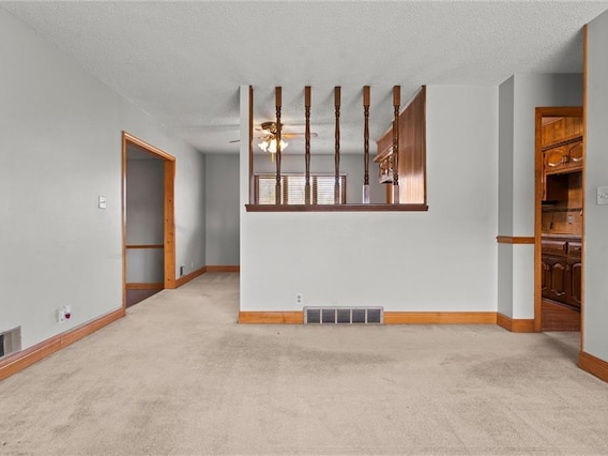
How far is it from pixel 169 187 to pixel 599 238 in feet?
18.7

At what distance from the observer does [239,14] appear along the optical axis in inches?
107

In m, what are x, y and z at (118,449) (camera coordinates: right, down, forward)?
(-0.86, 1.02, 1.80)

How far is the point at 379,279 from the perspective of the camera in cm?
420

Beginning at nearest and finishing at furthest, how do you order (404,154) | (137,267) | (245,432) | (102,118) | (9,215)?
(245,432)
(9,215)
(102,118)
(404,154)
(137,267)

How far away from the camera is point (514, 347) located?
133 inches

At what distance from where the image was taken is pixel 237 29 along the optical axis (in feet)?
9.63

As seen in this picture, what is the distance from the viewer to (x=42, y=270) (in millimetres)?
3020

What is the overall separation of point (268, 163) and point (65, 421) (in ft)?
22.8

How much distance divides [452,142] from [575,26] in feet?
4.81

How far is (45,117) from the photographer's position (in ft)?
10.1

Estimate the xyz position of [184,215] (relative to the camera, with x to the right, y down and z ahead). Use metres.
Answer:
(-2.17, -0.22, 7.09)

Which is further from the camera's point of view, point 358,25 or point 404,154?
point 404,154

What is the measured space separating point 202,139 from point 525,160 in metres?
5.06

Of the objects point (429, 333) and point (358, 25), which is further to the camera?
point (429, 333)

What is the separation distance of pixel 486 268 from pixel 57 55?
4510mm

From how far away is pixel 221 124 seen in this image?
19.2 feet

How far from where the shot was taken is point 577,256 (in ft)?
15.1

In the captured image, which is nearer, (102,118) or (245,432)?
(245,432)

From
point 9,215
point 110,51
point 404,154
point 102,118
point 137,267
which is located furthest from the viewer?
point 137,267

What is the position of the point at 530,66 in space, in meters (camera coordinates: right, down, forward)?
(2.10, -1.50, 3.71)

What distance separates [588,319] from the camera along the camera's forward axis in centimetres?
287

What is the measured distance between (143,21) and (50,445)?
106 inches
